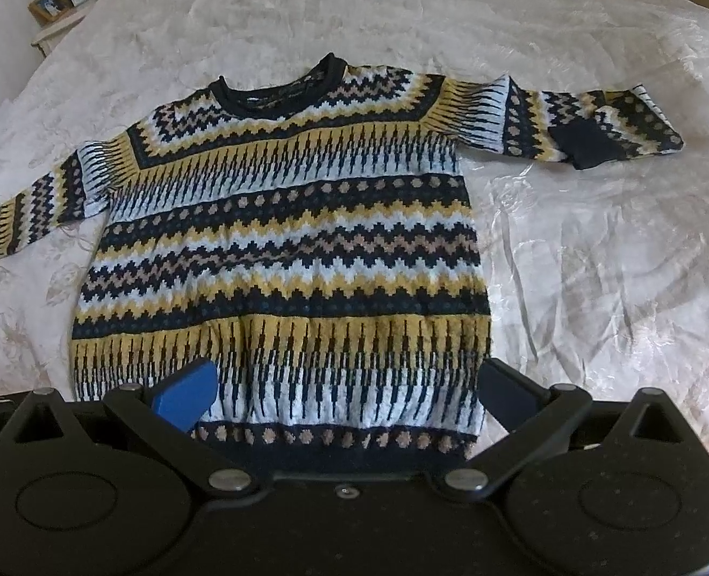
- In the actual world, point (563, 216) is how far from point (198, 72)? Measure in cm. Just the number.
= 46.5
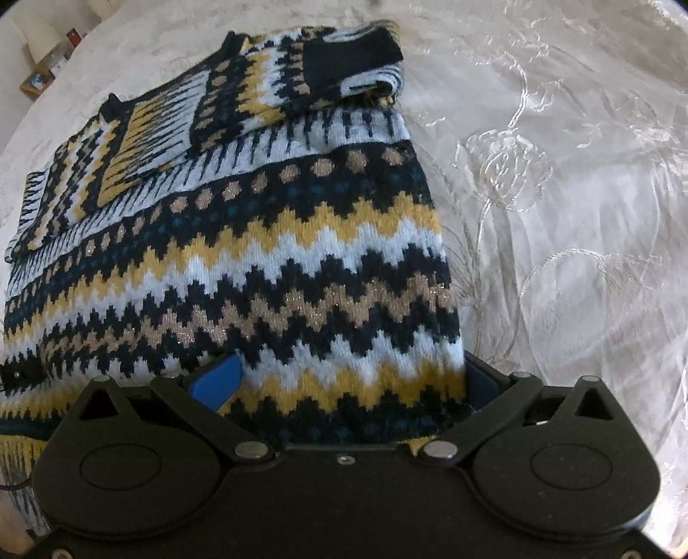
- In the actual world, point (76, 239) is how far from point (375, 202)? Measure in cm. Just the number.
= 21.2
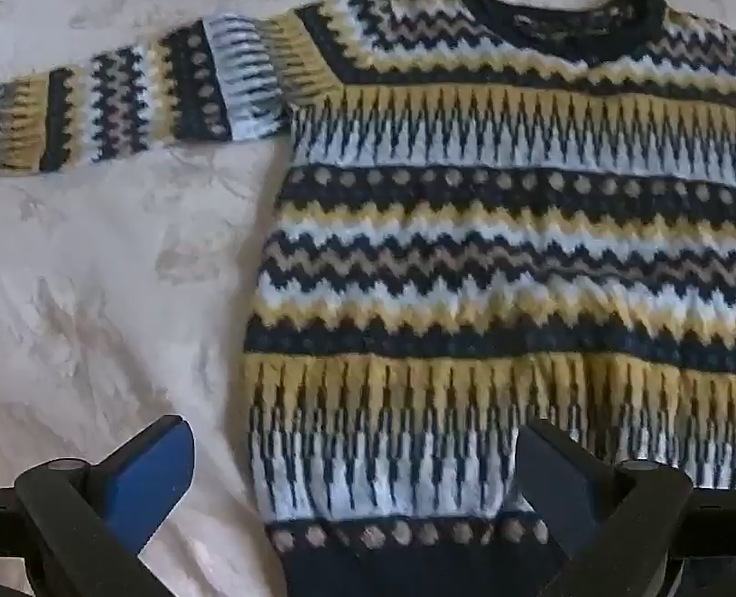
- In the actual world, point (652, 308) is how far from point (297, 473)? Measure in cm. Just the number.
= 20.8
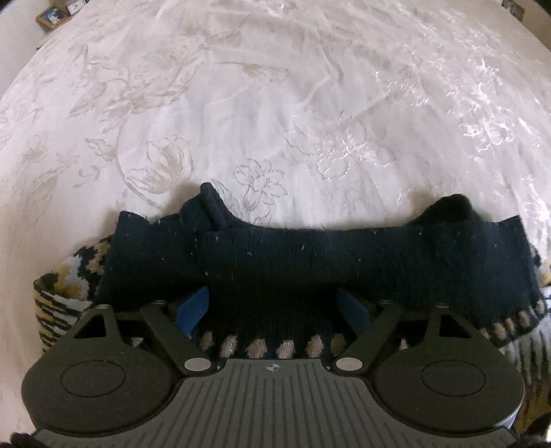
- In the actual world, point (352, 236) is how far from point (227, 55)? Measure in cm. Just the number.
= 19.9
